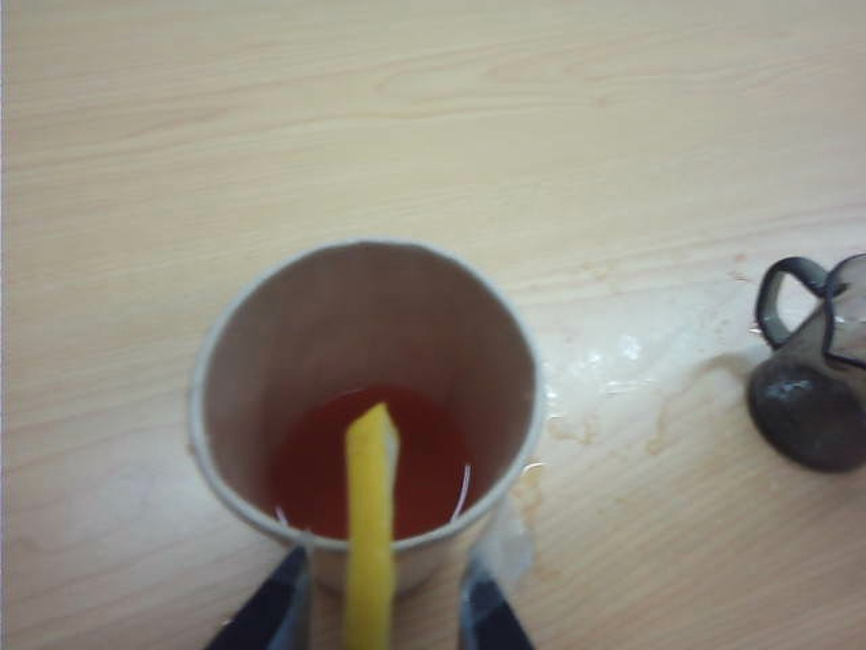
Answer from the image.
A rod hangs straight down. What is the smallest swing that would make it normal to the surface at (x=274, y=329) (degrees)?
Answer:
about 79 degrees
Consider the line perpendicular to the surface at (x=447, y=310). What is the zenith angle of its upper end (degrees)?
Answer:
about 83 degrees
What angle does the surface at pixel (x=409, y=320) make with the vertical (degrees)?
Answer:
about 4 degrees
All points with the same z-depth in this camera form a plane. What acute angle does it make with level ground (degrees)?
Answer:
about 36 degrees
